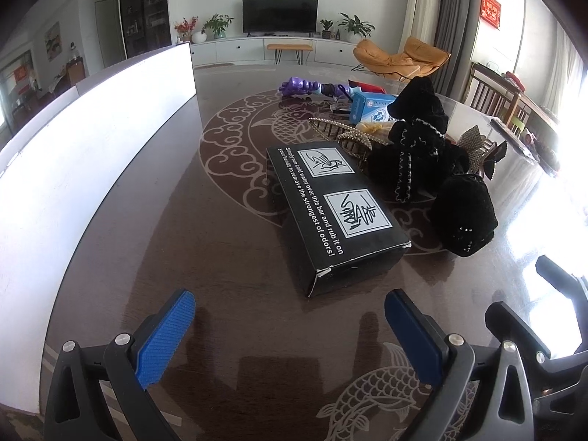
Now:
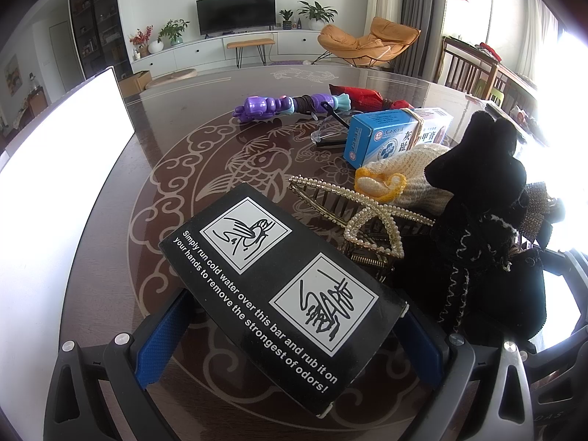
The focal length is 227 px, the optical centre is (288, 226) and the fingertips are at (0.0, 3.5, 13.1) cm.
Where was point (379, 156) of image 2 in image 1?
[372, 119]
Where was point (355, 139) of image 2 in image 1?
[356, 106]
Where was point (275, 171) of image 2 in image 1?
[304, 120]
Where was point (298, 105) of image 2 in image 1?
[324, 89]
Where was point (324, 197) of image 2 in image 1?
[329, 130]
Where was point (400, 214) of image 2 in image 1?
[376, 140]
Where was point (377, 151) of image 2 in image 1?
[370, 115]
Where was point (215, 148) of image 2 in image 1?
[264, 106]
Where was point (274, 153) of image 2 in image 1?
[304, 112]
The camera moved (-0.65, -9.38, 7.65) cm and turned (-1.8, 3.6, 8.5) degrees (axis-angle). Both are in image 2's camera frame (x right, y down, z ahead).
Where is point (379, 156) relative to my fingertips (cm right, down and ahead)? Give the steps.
Same point in image 1: (372, 119)
Lens distortion: too large to triangulate
Estimated depth ≈ 16.2 cm
Right of the camera ≈ 7.2 cm
Down from the camera ≈ -5.5 cm
From the fingertips = (right, down, depth) − fingertips = (7.2, -5.5, 16.2) − (0.0, 3.5, 13.1) = (7.2, -9.0, 3.1) cm
Would the fingertips close on that exact spot? no
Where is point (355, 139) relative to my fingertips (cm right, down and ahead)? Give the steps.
Same point in image 1: (356, 106)
Lens distortion: too large to triangulate
Estimated depth ≈ 15.4 cm
Right of the camera ≈ 5.0 cm
Down from the camera ≈ -6.4 cm
From the fingertips = (right, down, depth) − fingertips = (5.0, -6.4, 15.4) − (0.0, 3.5, 13.1) = (5.0, -9.9, 2.3) cm
Would the fingertips close on that exact spot? no
